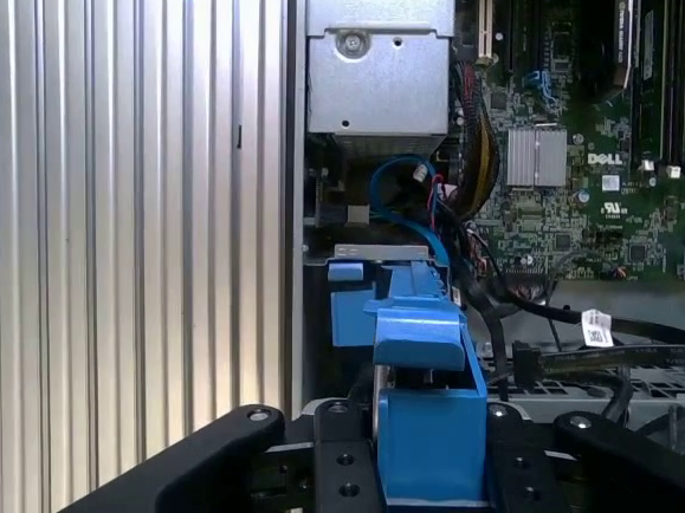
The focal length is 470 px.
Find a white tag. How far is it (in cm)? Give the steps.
Pixel: (598, 323)
Edge pixels: (582, 330), (610, 327)
Apparent size = sqrt((610 - 582)^2 + (330 - 327)^2) = 28 px
Real size: about 1.2 cm
Distance from the camera = focal length * real size / apparent size = 470 * 1.2 / 28 = 20.1 cm
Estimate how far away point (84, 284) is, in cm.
38.2
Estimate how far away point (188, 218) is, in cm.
38.1
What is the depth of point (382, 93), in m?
0.208
